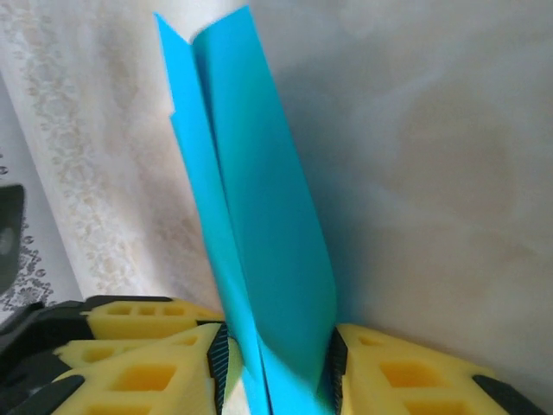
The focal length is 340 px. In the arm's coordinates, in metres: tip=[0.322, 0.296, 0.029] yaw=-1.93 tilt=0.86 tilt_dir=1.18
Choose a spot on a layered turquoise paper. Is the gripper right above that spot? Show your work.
Layered turquoise paper: pixel (263, 241)
Spot straight below the gripper: (278, 339)
Error right in the image ≈ -0.004 m
Error up in the image ≈ 0.030 m
Image right, in the arm's axes = (cos(yaw), sin(yaw)) = (cos(-1.93), sin(-1.93)) = (-0.352, -0.936)
Image up, in the arm's axes = (-sin(yaw), cos(yaw)) = (0.936, -0.352)
Move = error right × image right + error up × image up = -0.004 × (-0.352, -0.936) + 0.030 × (0.936, -0.352) = (0.029, -0.007) m
Goal = tip + move = (0.322, 0.296) + (0.029, -0.007) = (0.351, 0.289) m
Distance to move = √(0.029² + (-0.007)²) = 0.030 m
Lined up (within 0.02 m)? 0.030 ≥ 0.02, so no
